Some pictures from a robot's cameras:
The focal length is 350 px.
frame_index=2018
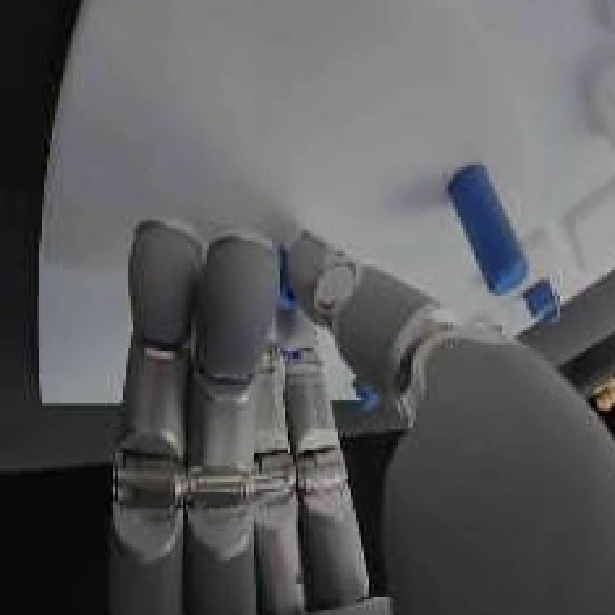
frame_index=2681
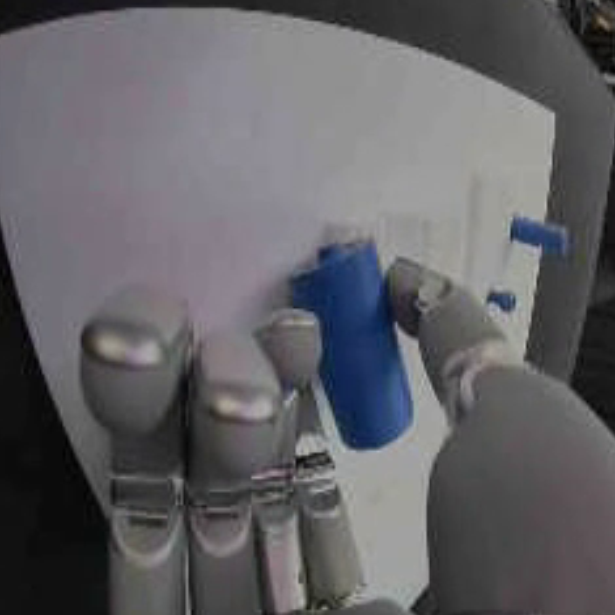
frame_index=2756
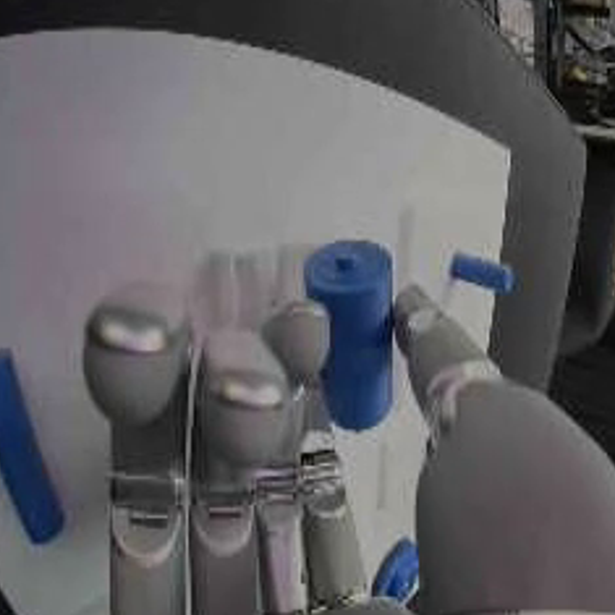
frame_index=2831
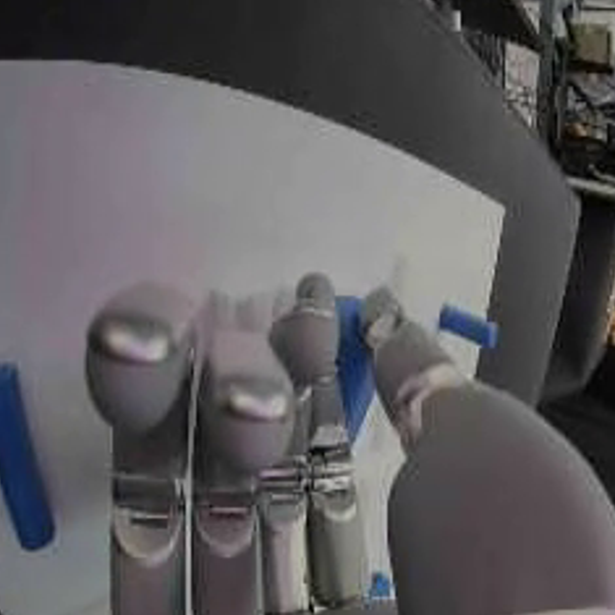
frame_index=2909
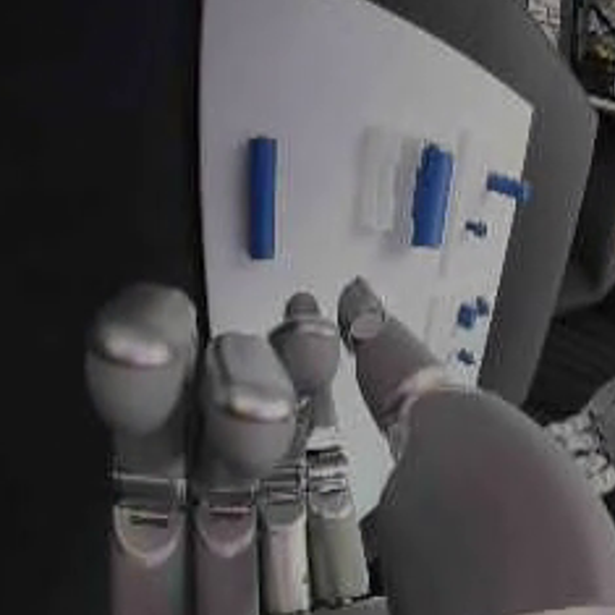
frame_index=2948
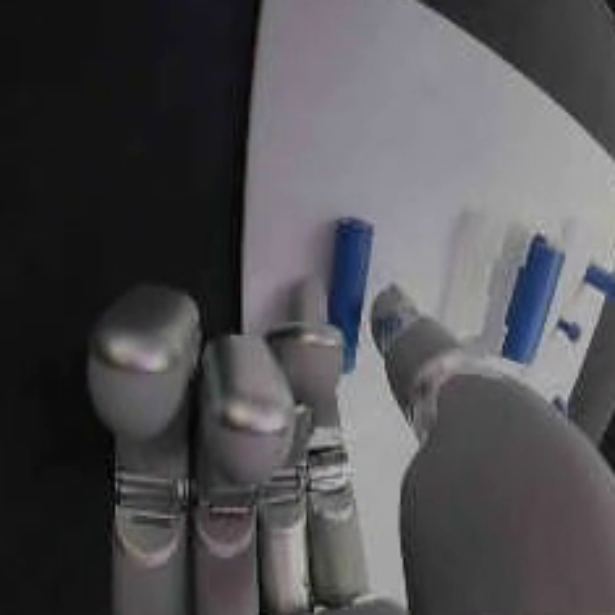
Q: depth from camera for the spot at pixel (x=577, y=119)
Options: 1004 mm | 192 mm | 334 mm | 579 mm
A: 192 mm
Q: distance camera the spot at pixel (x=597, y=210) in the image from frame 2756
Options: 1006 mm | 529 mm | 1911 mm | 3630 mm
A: 1006 mm
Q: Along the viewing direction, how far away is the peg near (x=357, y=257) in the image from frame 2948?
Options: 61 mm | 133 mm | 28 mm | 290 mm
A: 133 mm
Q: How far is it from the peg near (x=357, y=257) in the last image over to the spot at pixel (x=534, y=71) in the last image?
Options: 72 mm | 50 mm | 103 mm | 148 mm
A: 148 mm
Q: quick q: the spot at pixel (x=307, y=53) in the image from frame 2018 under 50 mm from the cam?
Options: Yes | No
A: No
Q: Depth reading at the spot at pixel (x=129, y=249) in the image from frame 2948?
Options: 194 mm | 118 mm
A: 118 mm
